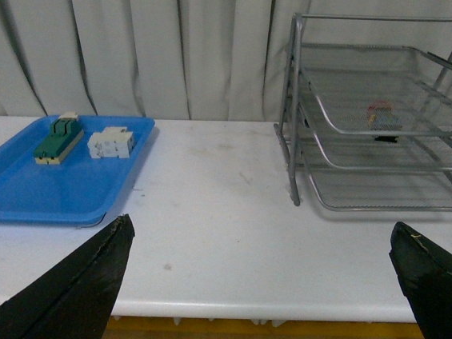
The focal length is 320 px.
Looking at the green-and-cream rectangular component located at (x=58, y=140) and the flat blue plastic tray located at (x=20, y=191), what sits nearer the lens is the flat blue plastic tray.
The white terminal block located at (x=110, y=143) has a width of 8 cm.
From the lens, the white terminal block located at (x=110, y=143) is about 59 cm away.
